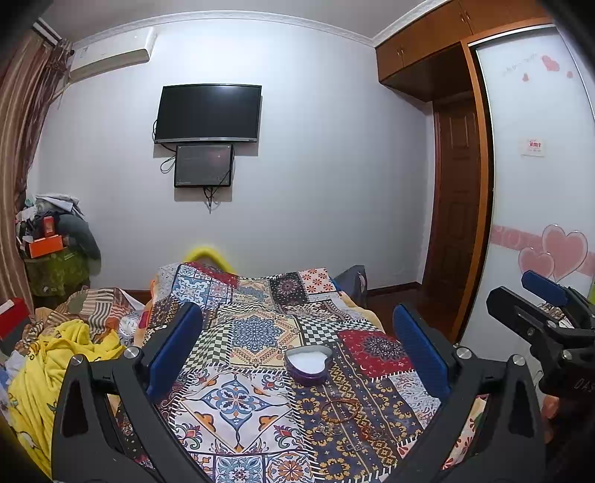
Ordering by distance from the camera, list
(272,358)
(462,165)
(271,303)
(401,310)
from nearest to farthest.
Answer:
(401,310) < (272,358) < (271,303) < (462,165)

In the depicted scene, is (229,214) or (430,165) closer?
(229,214)

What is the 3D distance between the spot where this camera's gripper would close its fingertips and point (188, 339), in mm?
66

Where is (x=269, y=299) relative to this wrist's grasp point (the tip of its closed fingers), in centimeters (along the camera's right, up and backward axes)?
(-11.4, -20.4, -76.2)

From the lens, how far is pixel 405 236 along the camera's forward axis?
80.95 inches

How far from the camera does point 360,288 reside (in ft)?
5.363

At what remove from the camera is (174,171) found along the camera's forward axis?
1305 mm

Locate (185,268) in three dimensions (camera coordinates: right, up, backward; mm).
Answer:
(-427, -109, -788)

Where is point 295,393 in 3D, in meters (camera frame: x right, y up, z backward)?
(-0.006, -0.280, -0.349)

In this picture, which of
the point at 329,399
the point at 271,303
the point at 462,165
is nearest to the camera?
the point at 329,399

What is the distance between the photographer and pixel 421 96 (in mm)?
1728

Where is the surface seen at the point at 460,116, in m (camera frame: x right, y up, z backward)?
(1.502, 1.140, -1.491)

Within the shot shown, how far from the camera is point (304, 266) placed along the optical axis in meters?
1.793

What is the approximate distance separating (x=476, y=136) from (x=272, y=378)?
2.195 m

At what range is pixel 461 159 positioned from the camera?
5.217 feet

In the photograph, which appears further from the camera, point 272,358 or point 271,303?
point 271,303

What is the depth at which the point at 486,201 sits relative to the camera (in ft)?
2.929

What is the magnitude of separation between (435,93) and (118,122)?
2.725 meters

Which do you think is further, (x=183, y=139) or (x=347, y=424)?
(x=183, y=139)

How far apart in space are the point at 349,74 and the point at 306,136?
2.459 ft

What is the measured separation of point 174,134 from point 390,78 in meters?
1.808

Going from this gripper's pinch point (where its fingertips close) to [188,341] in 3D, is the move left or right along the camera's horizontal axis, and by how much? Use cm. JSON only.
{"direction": "left", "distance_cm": 5.1}

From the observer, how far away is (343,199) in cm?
177.1

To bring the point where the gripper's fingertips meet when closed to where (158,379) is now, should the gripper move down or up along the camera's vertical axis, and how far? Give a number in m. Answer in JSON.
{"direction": "down", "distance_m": 0.017}

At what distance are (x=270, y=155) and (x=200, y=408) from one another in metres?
1.545

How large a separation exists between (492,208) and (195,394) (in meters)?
1.434

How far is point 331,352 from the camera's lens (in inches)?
16.90
